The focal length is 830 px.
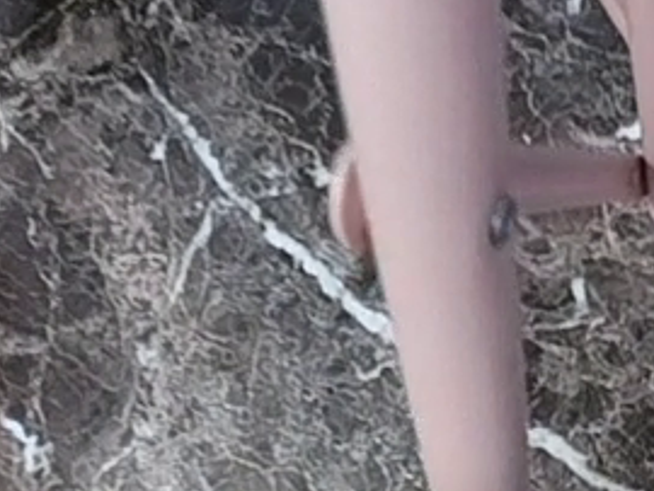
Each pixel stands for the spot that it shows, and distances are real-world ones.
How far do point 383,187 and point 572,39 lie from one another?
0.709ft

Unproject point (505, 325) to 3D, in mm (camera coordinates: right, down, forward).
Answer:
(17, 8, 77)

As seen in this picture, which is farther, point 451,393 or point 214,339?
point 214,339

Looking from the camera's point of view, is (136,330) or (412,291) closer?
(412,291)

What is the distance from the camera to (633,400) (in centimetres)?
20.1

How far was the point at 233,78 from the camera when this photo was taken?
0.310 metres

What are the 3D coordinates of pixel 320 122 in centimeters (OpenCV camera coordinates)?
(-0.2, -4.2, 28.3)

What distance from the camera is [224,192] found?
0.285 metres

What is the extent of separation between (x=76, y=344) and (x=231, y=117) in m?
0.099

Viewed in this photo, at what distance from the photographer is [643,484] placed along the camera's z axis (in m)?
0.190

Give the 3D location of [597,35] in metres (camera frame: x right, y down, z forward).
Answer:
(0.088, -0.069, 0.256)

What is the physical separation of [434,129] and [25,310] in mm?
264

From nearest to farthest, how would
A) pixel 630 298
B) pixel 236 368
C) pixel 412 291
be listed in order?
1. pixel 412 291
2. pixel 630 298
3. pixel 236 368

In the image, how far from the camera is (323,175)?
272 millimetres

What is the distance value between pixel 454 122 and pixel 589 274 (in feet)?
0.561

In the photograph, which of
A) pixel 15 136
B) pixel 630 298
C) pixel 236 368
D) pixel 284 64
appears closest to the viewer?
pixel 630 298

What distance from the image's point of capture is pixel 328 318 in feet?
0.810

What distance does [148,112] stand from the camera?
318mm

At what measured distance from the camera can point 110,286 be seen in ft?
0.933

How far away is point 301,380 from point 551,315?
74mm

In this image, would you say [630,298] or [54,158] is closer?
[630,298]

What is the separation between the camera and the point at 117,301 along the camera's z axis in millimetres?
280

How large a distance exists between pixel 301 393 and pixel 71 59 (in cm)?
20.2
